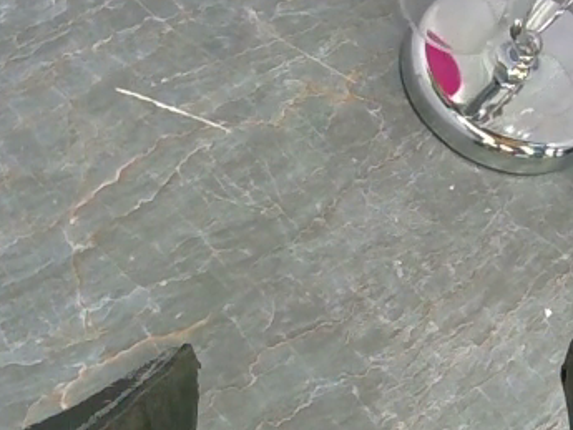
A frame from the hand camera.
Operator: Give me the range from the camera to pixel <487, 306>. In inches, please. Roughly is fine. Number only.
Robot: 16
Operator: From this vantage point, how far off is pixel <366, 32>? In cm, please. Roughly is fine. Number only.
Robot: 49
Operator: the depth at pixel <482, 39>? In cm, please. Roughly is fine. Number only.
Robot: 43
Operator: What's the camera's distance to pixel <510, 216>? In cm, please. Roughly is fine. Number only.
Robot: 44
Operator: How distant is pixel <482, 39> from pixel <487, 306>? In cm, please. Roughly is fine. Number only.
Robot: 16
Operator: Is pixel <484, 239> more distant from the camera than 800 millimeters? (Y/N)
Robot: N
